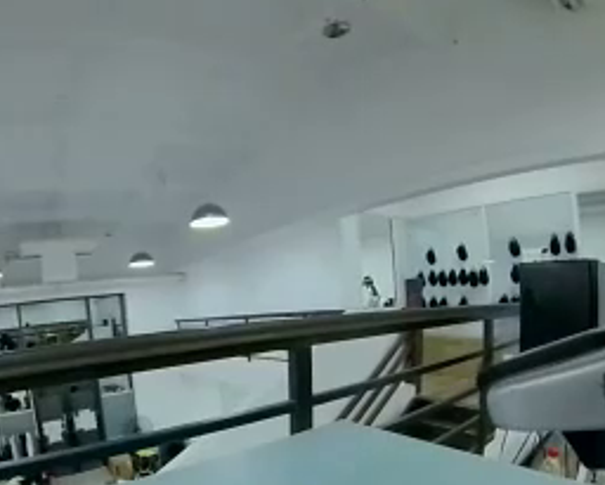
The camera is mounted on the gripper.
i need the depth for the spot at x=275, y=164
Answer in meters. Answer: Roughly 4.886m
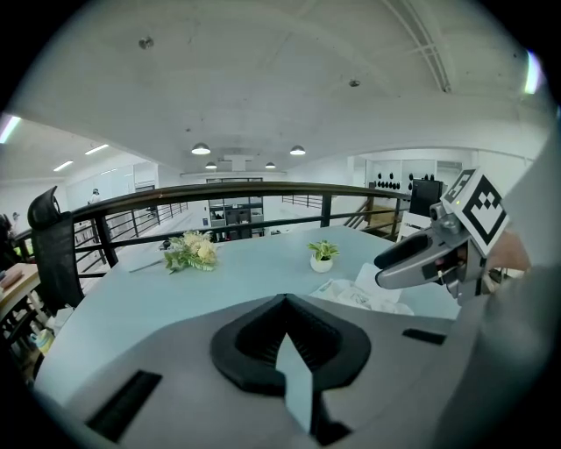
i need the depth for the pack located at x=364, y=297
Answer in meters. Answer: Roughly 0.191m
